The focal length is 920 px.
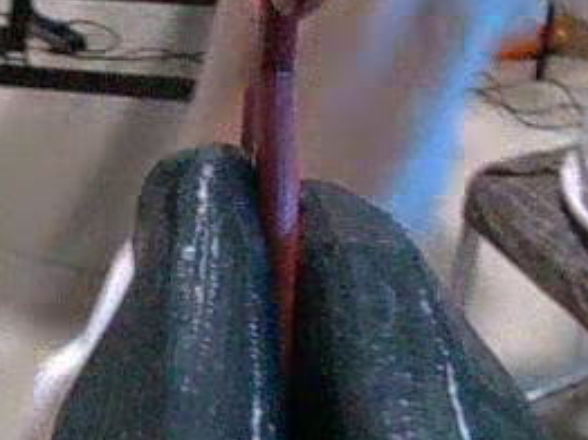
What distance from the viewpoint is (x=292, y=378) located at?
73mm

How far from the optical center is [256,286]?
7.1 cm

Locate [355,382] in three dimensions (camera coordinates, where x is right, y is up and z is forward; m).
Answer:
(0.004, -0.011, 0.067)

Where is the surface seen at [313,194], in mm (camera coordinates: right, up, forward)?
(2, 3, 87)

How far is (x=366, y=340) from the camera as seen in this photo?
0.069 meters

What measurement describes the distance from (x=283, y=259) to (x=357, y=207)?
12 mm

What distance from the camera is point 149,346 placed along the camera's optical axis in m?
0.066

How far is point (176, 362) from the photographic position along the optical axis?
6.4cm

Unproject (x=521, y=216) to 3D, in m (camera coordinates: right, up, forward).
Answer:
(0.252, 0.006, 1.061)

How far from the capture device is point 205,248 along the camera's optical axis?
72 millimetres

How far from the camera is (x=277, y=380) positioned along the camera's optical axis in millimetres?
66

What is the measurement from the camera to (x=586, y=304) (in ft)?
3.249

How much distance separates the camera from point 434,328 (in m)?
0.070

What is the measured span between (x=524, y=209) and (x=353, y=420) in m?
1.030
